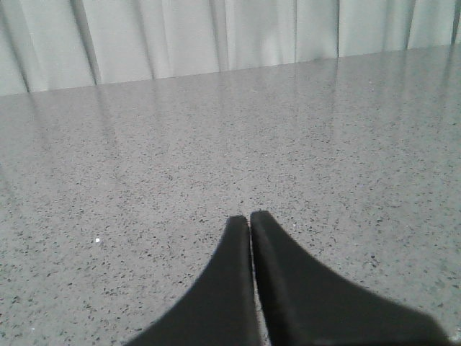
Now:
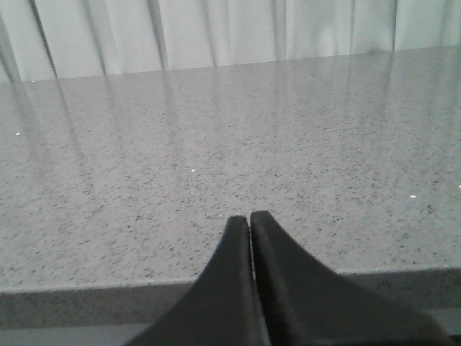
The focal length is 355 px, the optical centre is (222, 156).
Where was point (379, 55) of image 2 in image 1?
[324, 63]
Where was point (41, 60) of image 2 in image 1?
out of view
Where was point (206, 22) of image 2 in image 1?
[140, 31]
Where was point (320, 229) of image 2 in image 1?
hidden
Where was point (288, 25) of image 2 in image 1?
[229, 33]
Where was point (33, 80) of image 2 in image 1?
out of view
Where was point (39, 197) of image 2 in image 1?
out of view
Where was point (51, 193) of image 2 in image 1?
out of view
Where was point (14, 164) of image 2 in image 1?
out of view
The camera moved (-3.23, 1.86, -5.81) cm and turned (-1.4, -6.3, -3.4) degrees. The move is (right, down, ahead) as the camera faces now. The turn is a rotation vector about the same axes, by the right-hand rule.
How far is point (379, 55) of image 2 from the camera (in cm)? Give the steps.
Match in image 1: (324, 63)
Lens distortion: small
Corrected for the turn = (324, 63) rotated by (1.4, 6.3, 3.4) degrees = (375, 57)
Parallax in x = 375 - 379 = -4 px, too small to triangulate
Depth by eye ≈ 74.2 cm
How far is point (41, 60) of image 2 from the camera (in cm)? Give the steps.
Match in image 1: out of view, so can't triangulate
Depth by eye ≈ 78.5 cm
